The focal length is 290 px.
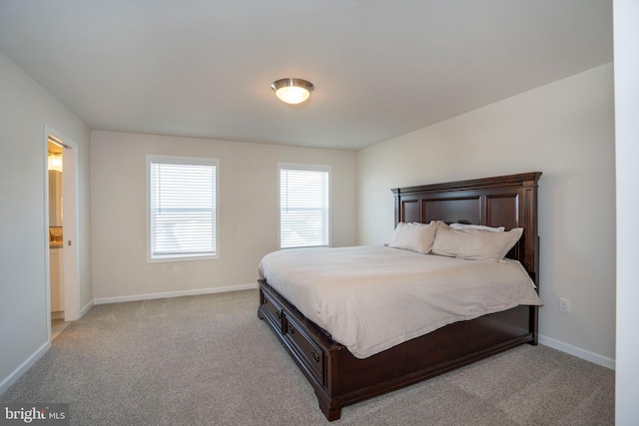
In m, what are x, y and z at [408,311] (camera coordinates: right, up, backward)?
(0.64, -0.70, -2.05)

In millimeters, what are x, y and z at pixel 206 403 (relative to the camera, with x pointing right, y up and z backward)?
(-778, -1310, -1977)

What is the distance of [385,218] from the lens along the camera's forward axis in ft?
16.0

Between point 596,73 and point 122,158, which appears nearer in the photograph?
point 596,73

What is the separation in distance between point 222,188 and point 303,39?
3.26m

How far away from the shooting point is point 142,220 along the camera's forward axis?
4375 mm

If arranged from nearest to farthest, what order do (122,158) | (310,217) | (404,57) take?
(404,57) < (122,158) < (310,217)

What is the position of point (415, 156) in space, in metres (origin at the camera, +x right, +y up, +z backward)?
(1.42, 0.84, -4.24)

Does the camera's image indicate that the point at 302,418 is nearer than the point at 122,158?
Yes

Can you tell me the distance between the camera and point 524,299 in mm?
2602

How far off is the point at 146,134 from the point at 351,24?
3.78 metres

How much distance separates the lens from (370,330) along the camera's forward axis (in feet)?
6.15

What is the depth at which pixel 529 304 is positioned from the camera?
104 inches

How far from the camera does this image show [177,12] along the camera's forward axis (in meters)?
1.70

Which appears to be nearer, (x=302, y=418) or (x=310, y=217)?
(x=302, y=418)

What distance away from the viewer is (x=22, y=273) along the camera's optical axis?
2346mm

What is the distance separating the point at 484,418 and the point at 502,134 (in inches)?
105

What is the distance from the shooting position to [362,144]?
16.8 feet

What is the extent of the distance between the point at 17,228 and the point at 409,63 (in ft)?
11.2

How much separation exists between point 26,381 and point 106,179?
110 inches

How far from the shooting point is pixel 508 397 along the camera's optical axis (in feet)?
6.54

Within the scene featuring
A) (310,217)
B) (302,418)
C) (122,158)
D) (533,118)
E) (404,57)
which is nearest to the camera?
(302,418)

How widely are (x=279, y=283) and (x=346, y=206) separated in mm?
3191
